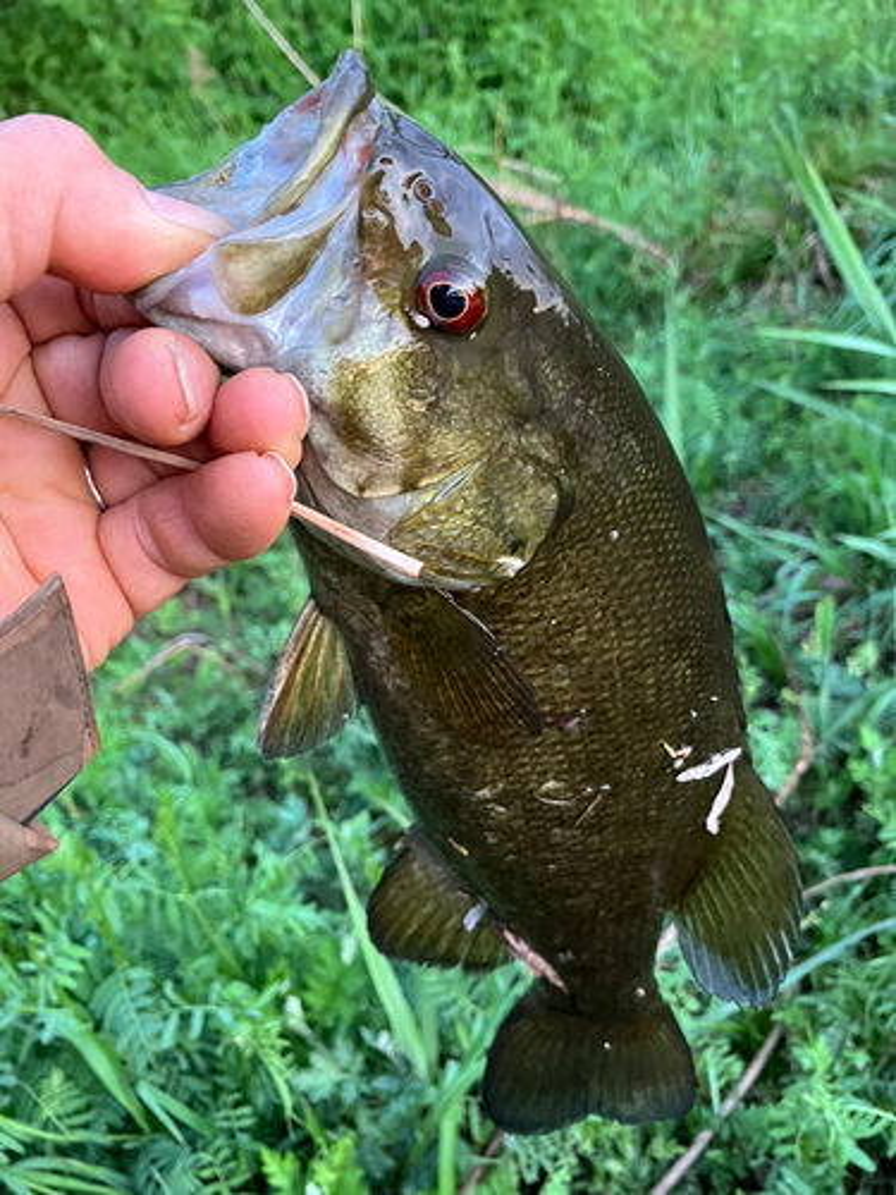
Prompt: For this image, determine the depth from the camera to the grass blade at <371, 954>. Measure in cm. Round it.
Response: around 51 cm

